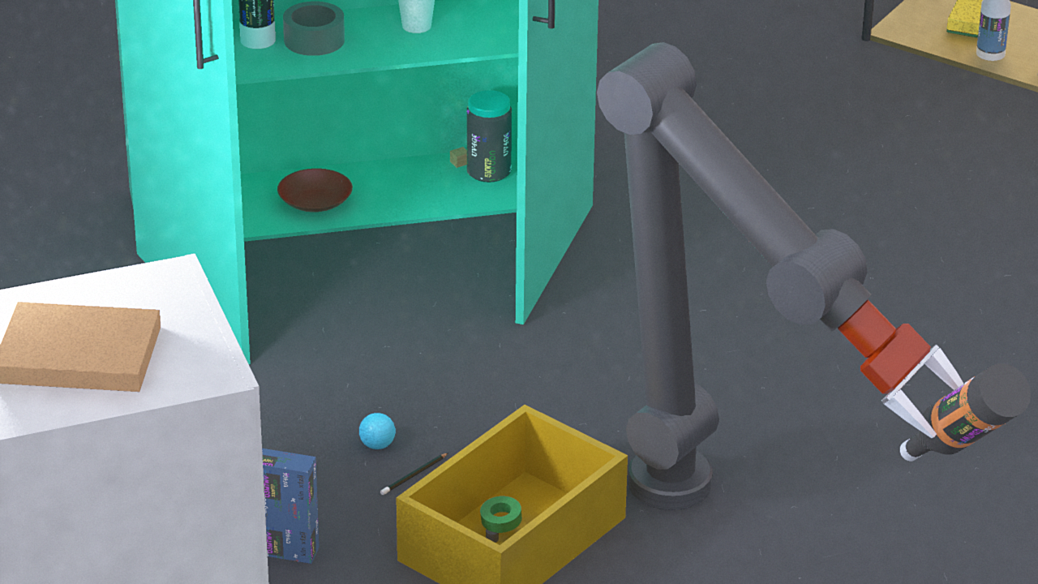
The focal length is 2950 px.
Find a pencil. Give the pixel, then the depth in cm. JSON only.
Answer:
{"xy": [413, 474], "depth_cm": 457.4}

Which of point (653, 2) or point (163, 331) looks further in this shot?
point (653, 2)

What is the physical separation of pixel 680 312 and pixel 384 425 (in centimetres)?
53.8

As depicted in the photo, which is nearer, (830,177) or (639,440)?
(639,440)

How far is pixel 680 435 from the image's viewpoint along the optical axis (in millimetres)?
4439

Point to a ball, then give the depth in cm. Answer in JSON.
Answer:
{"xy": [377, 431], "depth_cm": 460.0}

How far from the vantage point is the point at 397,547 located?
4.395 metres

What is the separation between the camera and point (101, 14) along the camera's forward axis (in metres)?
5.782

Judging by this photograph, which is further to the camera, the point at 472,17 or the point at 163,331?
the point at 472,17

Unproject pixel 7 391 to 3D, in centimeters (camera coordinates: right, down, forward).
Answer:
(-64.5, 12.5, 371.9)

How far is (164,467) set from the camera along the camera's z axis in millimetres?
3746

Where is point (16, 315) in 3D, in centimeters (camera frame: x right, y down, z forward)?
(-64.9, 3.1, 380.6)

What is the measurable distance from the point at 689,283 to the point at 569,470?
62.4cm

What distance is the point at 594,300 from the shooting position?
16.346 feet

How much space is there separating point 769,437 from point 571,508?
18.06 inches

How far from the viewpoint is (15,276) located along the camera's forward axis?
5023 millimetres

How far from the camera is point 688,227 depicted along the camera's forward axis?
517.1 cm

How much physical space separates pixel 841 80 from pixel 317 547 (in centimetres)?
168.2

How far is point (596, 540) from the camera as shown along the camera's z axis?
4.454 metres
